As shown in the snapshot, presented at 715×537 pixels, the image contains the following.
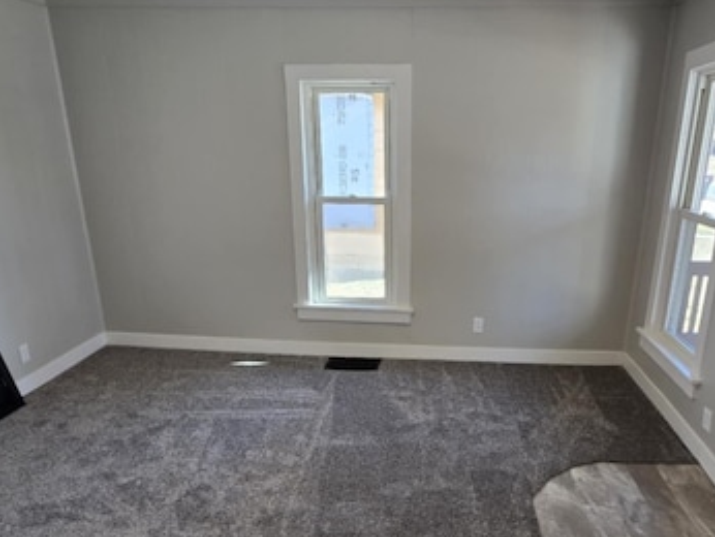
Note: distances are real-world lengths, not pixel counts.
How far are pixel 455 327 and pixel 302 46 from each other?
2.17 metres

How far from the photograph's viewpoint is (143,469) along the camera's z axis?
265cm

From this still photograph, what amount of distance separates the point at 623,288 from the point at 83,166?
3956 mm

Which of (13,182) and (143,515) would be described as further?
(13,182)

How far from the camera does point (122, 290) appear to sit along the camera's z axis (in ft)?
14.0

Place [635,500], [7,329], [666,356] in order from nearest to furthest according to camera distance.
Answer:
[635,500], [666,356], [7,329]

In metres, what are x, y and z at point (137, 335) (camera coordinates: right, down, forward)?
(-1.70, 0.57, 4.31)

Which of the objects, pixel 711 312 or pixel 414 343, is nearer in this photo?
pixel 711 312

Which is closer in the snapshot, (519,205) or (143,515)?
(143,515)

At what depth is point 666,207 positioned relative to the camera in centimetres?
309

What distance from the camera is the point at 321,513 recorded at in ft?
7.37

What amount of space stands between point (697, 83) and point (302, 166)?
2.47 meters

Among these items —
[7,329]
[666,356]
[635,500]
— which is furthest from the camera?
[7,329]

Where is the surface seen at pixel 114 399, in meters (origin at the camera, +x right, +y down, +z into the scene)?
(-1.51, 0.86, 3.42)

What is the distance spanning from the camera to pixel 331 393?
11.1 ft

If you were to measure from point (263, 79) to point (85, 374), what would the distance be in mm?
2377

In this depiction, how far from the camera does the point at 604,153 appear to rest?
3.40 metres

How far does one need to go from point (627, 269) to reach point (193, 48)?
3302mm

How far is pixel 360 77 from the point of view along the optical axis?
11.8 ft

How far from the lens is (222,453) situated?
2.76 metres

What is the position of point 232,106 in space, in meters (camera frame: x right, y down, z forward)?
(-0.81, -1.06, 3.78)

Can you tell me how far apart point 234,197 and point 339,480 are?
2.23 m

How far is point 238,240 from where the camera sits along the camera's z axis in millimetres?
3989
